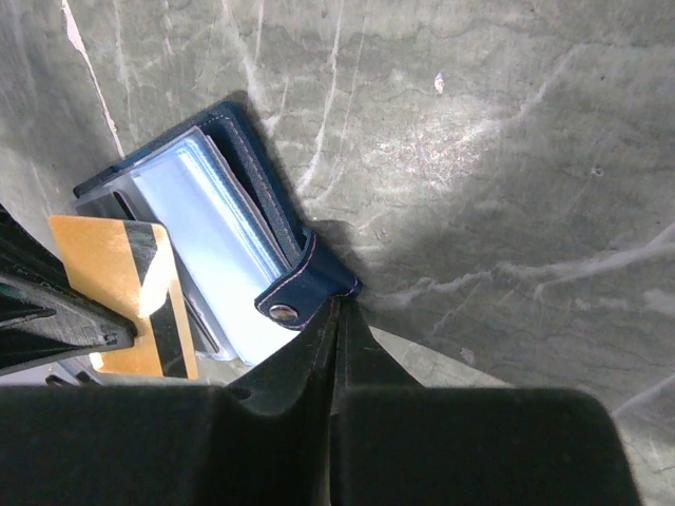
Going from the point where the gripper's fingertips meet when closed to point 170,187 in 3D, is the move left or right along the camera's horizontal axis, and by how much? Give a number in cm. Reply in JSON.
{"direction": "left", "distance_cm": 6.0}

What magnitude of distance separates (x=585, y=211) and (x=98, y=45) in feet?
0.550

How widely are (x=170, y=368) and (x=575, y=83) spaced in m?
0.210

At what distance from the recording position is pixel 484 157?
0.094m

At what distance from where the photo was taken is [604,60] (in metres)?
0.071

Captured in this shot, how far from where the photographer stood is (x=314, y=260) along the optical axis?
0.138m

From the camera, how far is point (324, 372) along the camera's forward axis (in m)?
0.087

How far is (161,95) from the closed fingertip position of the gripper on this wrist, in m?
0.094

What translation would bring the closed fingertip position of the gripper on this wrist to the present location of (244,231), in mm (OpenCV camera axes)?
(-32, -25, 3)

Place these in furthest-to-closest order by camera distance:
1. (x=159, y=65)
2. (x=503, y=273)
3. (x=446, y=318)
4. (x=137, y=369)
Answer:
(x=137, y=369)
(x=159, y=65)
(x=446, y=318)
(x=503, y=273)

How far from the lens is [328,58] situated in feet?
0.346

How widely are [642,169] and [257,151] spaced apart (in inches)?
3.83

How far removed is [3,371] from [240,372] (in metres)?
0.106

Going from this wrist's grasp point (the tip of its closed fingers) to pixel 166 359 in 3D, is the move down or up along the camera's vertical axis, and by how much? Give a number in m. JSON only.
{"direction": "down", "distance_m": 0.033}

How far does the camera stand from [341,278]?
0.459 feet

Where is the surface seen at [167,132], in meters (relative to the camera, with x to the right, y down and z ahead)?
(-0.061, -0.043, 0.165)

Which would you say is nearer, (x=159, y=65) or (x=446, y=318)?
(x=446, y=318)

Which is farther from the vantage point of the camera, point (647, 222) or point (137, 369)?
point (137, 369)

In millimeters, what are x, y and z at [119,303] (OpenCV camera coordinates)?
(-98, 23, 210)

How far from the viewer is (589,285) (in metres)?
0.093

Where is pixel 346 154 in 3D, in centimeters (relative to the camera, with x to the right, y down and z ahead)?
(0.2, -2.5, 11.8)

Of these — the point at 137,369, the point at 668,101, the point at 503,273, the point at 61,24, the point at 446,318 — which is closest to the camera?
the point at 668,101

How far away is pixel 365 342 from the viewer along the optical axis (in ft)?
0.339

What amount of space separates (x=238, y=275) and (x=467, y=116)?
0.108 meters

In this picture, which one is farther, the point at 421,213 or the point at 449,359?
the point at 449,359

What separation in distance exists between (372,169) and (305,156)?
0.023m

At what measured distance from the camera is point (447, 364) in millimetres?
136
